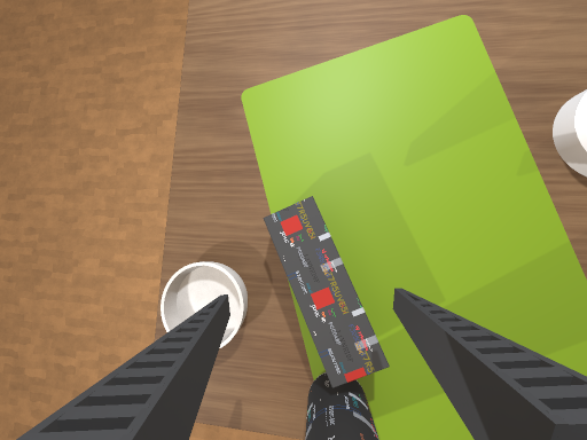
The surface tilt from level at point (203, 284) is 0°.
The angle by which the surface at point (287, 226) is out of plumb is 90°.
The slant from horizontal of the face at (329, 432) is 90°.
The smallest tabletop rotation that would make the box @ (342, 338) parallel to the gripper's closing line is 69°.
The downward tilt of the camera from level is 81°.
